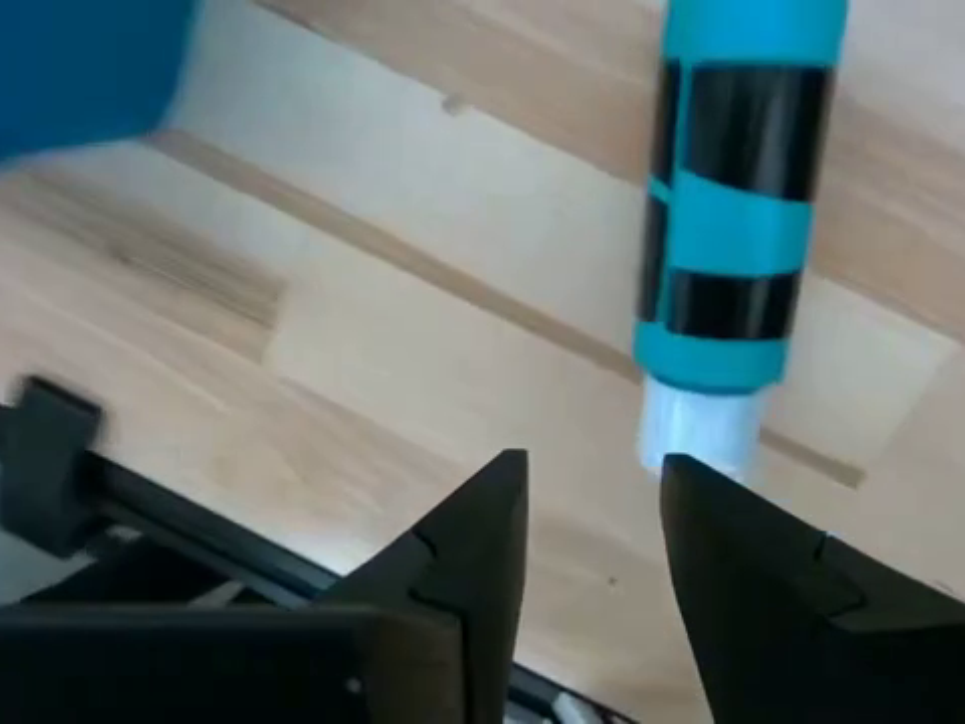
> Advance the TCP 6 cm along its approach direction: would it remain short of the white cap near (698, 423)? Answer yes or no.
No
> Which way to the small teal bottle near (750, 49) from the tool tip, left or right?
Right
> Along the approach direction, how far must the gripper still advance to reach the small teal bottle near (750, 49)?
28 mm
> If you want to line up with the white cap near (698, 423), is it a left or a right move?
Right
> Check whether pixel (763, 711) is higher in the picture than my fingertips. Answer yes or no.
No
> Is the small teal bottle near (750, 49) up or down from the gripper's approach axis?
Up
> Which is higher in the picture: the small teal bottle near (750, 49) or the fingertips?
The small teal bottle near (750, 49)
